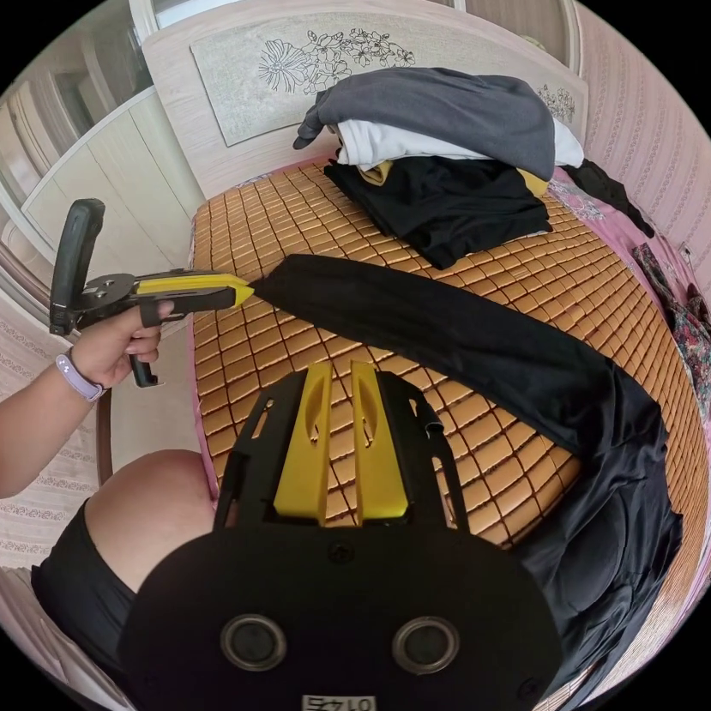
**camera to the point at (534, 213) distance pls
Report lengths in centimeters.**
About 26.3 centimeters from the camera.

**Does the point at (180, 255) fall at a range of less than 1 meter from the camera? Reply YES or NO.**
YES

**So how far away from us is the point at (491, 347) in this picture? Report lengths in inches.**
The depth is 8.5 inches.

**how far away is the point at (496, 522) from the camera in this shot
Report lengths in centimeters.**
Around 14.6 centimeters.

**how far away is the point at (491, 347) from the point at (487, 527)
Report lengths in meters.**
About 0.161 meters apart.

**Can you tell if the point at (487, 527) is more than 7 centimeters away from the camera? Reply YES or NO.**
YES

